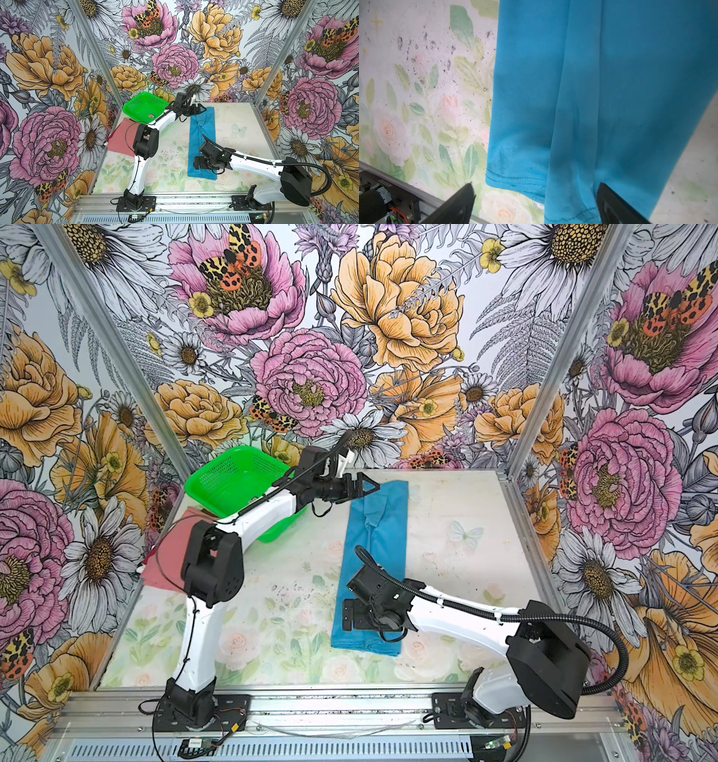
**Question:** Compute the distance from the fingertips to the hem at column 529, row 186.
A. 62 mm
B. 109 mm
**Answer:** A

